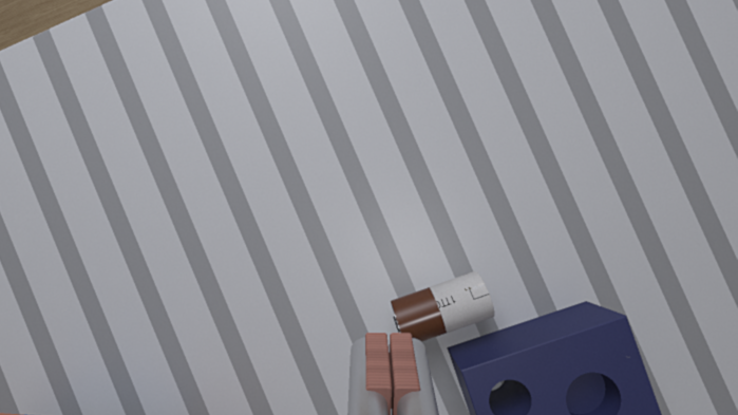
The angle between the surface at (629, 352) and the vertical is 90 deg.
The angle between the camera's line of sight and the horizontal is 88 deg.
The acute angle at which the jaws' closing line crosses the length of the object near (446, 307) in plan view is 20 deg.
